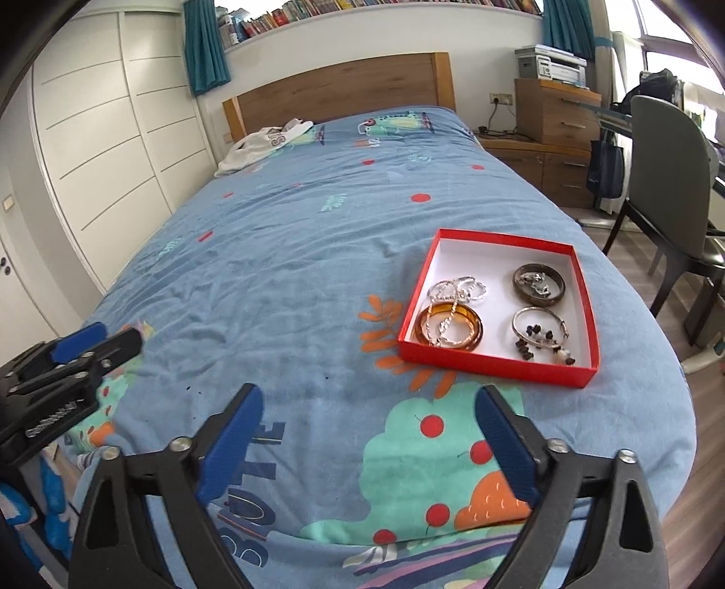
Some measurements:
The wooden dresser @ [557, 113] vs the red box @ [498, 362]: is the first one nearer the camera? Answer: no
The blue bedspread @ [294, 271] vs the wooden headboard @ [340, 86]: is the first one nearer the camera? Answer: yes
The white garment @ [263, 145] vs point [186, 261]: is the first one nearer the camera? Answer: no
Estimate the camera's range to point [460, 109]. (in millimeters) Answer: 1431 mm
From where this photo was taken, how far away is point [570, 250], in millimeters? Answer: 307 mm
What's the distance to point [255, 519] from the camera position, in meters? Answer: 0.194 m
